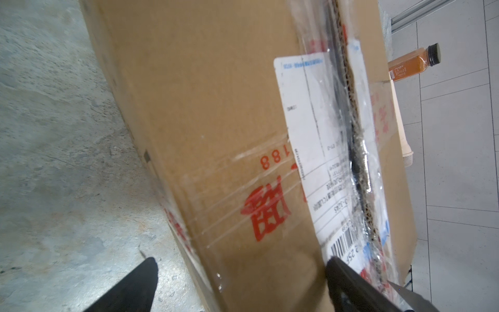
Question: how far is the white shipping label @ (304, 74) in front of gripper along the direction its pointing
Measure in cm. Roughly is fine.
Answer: 4 cm or so.

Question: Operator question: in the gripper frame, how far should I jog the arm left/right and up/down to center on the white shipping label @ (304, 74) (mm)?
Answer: You'd move 34 mm right and 87 mm up.

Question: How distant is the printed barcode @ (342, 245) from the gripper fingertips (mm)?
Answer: Around 61 mm to the printed barcode @ (342, 245).

